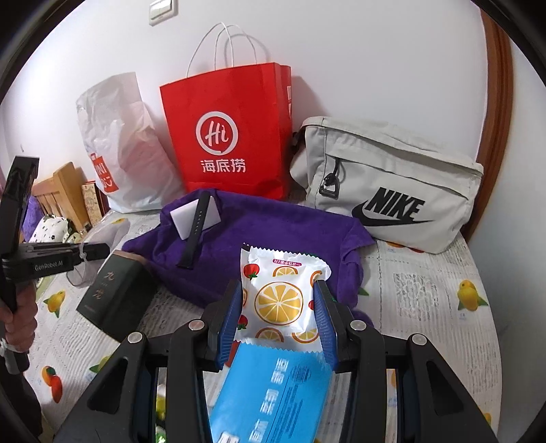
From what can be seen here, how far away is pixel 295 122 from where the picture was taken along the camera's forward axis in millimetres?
408

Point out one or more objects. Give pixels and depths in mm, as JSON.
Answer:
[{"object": "sponge", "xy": [183, 219], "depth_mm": 332}, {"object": "blue tissue pack", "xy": [273, 392], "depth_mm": 131}, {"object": "dark green box", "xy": [116, 293], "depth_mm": 198}, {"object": "towel", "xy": [273, 228], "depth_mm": 366}]

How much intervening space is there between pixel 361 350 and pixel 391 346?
1.7cm

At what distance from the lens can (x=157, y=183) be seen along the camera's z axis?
399mm

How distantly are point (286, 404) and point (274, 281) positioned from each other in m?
0.10

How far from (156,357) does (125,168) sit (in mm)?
412

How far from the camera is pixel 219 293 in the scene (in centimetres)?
27.0

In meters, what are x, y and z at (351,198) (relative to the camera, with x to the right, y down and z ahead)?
(0.115, -0.052, 0.310)

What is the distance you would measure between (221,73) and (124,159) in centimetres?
25.0

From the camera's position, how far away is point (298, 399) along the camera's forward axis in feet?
0.41

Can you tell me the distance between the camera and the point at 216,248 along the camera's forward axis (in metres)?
0.34

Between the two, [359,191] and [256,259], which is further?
[359,191]

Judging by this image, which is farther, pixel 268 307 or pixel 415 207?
pixel 415 207

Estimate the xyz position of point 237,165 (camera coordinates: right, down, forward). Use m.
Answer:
(-0.075, -0.124, 0.371)

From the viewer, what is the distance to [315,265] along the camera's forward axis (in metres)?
0.13

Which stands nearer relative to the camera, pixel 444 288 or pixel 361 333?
pixel 361 333

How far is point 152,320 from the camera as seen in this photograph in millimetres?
237

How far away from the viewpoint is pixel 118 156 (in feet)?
1.01
